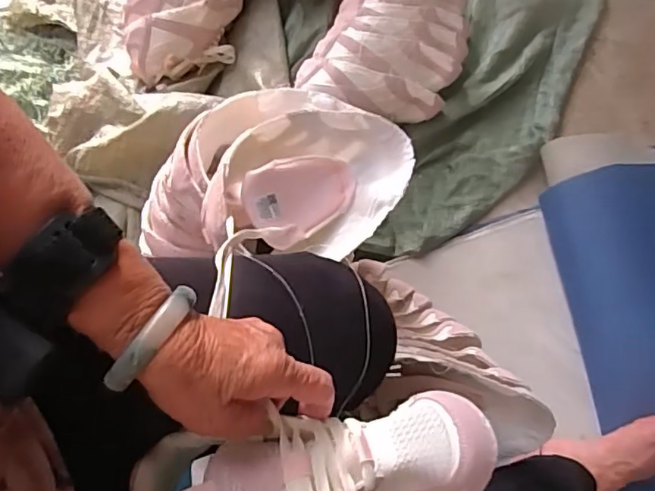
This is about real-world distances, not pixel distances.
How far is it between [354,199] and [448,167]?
0.298 meters

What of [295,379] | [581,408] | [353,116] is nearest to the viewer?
[295,379]

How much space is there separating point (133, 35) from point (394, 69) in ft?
1.274

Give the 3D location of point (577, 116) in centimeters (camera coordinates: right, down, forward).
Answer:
(39.1, -20.2, 89.9)

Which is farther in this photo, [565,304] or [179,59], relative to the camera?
[179,59]

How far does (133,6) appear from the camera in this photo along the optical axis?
861mm

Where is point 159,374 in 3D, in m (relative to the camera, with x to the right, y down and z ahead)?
(-0.086, 0.066, 0.294)

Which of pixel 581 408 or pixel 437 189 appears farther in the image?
pixel 437 189

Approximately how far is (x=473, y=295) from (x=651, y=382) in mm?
234

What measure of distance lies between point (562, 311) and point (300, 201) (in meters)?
0.410

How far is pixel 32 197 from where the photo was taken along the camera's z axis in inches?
10.84

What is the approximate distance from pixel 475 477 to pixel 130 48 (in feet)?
2.507

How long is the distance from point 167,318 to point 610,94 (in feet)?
2.877

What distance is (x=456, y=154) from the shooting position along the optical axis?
861 millimetres

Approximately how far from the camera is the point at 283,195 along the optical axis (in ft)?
1.873

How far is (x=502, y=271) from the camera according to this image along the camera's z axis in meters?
0.796

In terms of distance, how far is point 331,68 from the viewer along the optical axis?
78.6cm

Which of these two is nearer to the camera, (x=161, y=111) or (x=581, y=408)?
(x=581, y=408)

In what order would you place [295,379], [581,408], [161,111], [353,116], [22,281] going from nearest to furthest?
[22,281] < [295,379] < [353,116] < [581,408] < [161,111]

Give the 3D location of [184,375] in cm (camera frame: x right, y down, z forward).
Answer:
(-7.4, 6.7, 29.7)

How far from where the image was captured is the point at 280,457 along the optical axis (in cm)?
34.2

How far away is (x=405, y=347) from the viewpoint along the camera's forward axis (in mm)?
594

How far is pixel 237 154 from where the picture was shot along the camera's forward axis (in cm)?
58.8
